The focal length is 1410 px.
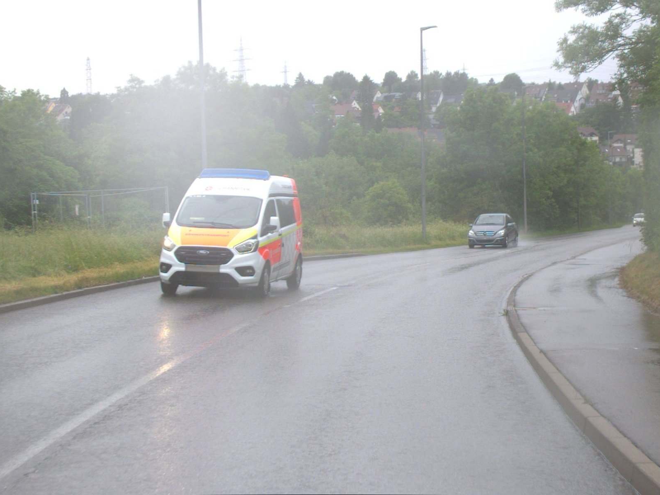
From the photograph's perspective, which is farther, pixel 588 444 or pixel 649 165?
pixel 649 165

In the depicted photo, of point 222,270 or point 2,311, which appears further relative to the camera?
point 222,270

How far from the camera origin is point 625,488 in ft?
27.1

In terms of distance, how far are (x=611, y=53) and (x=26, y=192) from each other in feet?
125

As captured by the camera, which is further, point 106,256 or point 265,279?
point 106,256

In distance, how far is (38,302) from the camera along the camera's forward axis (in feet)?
71.0

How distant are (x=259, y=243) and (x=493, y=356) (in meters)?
10.3

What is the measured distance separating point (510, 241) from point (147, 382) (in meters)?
53.3

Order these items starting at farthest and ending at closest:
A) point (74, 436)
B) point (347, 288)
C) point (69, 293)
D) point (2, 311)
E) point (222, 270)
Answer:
point (347, 288)
point (222, 270)
point (69, 293)
point (2, 311)
point (74, 436)

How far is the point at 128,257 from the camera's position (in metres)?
31.8

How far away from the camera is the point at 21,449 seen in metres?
9.27

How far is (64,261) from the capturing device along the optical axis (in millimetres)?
27651

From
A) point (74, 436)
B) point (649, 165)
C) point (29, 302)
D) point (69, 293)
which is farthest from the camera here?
point (649, 165)

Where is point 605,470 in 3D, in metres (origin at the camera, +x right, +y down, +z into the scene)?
(1.76, 1.42, 9.06)

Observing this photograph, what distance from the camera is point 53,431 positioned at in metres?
10.0

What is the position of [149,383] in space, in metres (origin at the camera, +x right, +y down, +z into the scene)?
(-1.67, 1.25, 13.07)

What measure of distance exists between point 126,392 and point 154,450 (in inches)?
111

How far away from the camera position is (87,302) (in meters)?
23.1

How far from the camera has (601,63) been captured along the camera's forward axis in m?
37.3

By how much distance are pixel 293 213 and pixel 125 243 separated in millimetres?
5880

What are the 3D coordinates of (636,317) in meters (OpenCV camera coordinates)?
(4.73, 1.06, 21.90)

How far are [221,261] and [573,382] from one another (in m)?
14.0

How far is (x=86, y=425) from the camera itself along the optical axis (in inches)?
404
